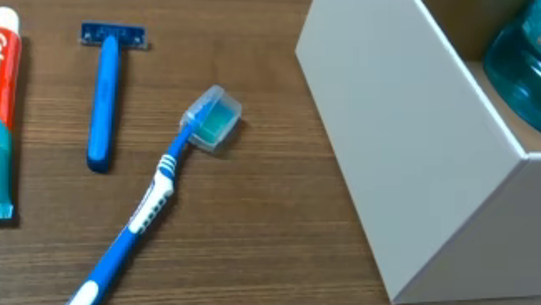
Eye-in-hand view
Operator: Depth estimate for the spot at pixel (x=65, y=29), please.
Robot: 33.9 cm
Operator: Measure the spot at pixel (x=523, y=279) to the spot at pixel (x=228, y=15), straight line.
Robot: 24.7 cm
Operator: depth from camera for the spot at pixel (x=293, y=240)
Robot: 26.9 cm
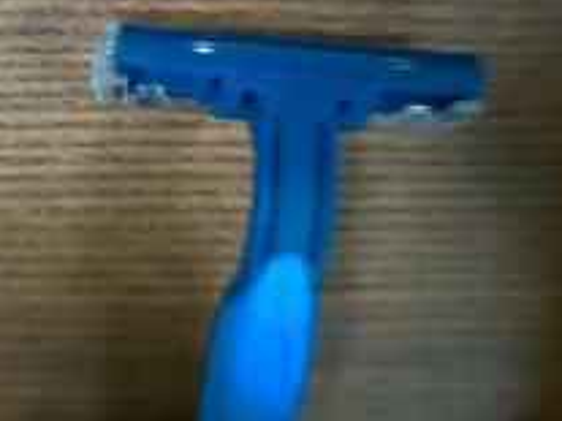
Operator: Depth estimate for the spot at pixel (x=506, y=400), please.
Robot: 13.2 cm
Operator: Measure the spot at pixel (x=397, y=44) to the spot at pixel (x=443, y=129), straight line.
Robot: 1.2 cm
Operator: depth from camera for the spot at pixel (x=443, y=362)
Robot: 12.8 cm
